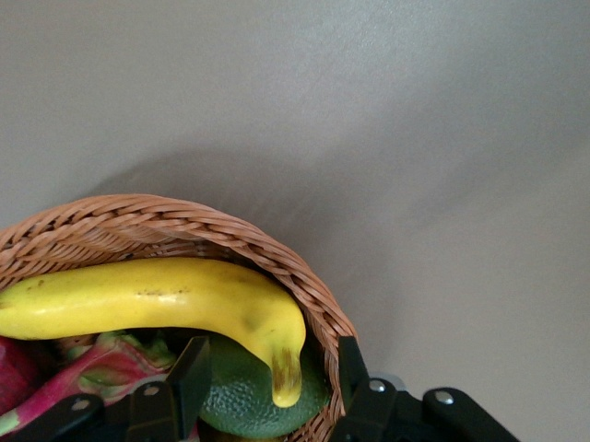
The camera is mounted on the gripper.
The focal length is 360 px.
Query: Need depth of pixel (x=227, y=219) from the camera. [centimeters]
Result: 18 cm
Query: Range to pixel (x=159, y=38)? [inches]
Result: 8 in
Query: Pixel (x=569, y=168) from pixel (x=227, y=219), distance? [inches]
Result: 9 in
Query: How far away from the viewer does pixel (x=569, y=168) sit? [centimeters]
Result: 24 cm
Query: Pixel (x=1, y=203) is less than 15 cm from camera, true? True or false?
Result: false
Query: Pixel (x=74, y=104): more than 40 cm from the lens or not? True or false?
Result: false
